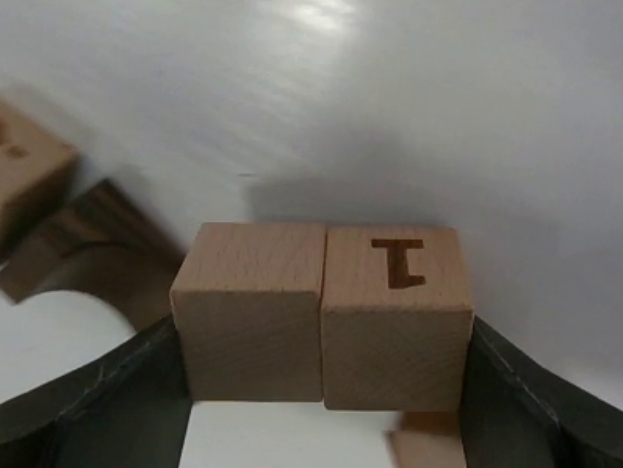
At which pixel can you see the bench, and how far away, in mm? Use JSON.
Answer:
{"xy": [586, 116], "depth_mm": 118}

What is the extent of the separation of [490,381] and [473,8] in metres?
0.069

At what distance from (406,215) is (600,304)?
0.163ft

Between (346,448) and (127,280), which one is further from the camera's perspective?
(346,448)

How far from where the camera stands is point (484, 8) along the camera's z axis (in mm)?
115

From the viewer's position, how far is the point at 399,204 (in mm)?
143

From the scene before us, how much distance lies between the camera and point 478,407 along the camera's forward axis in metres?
0.117

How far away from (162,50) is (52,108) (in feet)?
0.129

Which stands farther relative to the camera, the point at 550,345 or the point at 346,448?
the point at 346,448

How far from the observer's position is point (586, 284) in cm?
13.7

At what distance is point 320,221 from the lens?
0.501 ft

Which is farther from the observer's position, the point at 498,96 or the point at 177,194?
the point at 177,194

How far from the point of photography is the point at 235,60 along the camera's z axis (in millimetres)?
138

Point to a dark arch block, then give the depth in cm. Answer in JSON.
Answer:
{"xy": [85, 246], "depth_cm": 15.5}

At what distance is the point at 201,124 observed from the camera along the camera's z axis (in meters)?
0.150

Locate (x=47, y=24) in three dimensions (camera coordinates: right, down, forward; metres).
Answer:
(-0.062, -0.050, 0.150)

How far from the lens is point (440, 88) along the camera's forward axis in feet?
0.411

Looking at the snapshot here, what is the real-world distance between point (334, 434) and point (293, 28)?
0.125 m

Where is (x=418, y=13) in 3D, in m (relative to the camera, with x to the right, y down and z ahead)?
(0.021, -0.043, 0.119)
